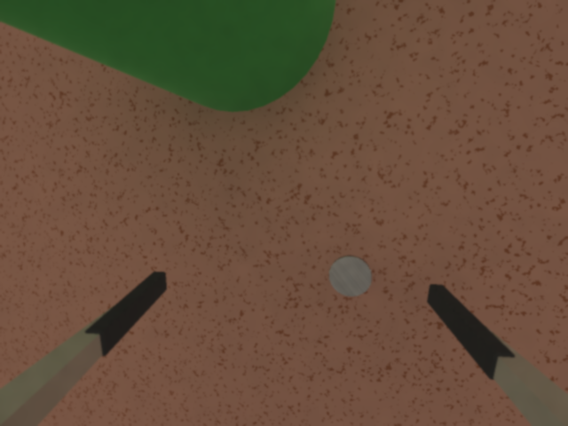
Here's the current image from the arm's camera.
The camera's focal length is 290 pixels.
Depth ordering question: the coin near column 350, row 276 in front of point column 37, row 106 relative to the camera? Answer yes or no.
yes
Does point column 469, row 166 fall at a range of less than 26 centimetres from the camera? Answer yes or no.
yes
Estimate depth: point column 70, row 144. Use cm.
~16.5 centimetres
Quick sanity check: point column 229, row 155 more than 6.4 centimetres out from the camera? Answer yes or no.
yes
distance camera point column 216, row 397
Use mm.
~165 millimetres
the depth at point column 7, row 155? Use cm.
~17.8 centimetres
